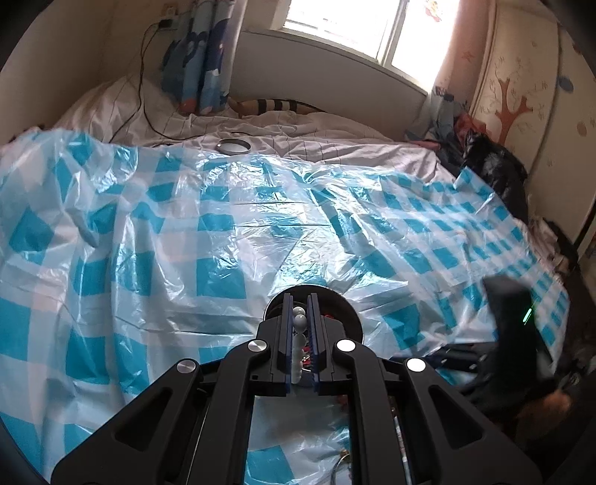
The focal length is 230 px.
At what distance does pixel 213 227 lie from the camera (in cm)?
31.9

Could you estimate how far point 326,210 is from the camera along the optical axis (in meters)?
0.45

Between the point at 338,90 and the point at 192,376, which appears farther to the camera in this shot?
the point at 338,90

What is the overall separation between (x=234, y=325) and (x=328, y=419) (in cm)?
13.6

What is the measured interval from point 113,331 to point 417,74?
68.34 inches

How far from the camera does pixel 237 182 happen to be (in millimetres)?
462

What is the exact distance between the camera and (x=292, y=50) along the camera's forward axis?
0.77 metres

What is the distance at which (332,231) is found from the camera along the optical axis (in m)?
0.41

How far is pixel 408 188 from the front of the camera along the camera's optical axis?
0.66m

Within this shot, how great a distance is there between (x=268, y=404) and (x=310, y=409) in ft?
0.14

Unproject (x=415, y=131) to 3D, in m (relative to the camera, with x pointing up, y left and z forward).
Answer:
(0.701, -0.752, 1.183)

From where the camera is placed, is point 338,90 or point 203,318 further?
point 338,90

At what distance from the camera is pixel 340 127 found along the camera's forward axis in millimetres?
935

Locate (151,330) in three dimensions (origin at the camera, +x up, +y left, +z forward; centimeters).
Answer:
(-8.7, 14.3, 18.2)

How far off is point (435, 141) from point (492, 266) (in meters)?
0.97

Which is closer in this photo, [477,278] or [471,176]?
[477,278]

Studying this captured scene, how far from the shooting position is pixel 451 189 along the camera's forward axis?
2.569 feet

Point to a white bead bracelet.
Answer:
[299, 338]
